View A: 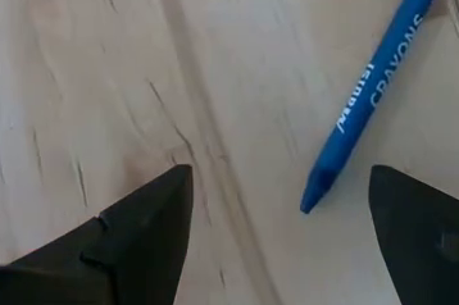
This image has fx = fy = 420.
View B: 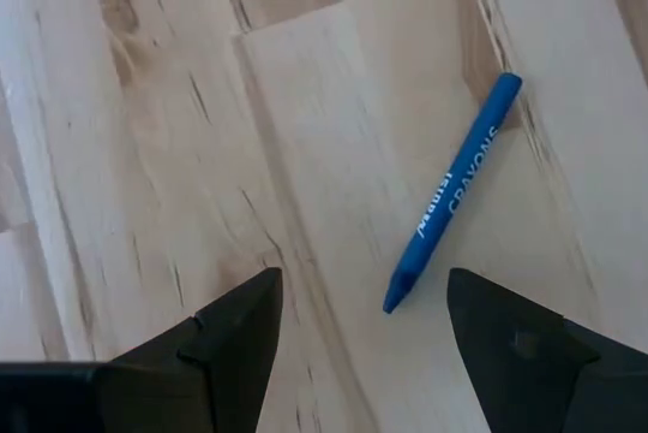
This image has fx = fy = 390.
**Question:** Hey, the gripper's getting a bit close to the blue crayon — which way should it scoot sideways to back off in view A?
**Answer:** left

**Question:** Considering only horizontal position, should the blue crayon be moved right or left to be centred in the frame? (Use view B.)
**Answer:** left

